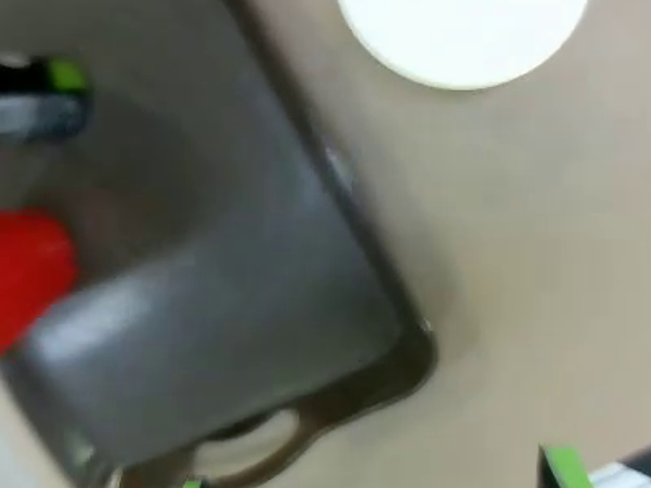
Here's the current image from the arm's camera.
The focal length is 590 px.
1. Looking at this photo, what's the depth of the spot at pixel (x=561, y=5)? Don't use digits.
Twenty-three centimetres
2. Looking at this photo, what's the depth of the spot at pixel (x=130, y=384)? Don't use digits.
Thirty-seven centimetres
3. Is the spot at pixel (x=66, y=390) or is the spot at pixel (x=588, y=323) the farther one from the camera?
The spot at pixel (x=66, y=390)
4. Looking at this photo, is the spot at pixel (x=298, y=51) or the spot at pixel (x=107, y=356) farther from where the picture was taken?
The spot at pixel (x=107, y=356)
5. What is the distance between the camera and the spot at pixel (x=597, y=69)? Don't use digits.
Twenty-seven centimetres
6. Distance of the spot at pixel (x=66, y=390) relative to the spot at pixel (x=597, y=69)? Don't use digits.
Thirty-nine centimetres
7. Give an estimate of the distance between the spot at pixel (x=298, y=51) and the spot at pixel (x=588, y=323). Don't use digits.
Twenty-two centimetres
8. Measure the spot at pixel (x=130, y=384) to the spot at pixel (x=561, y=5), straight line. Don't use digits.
Thirty-three centimetres
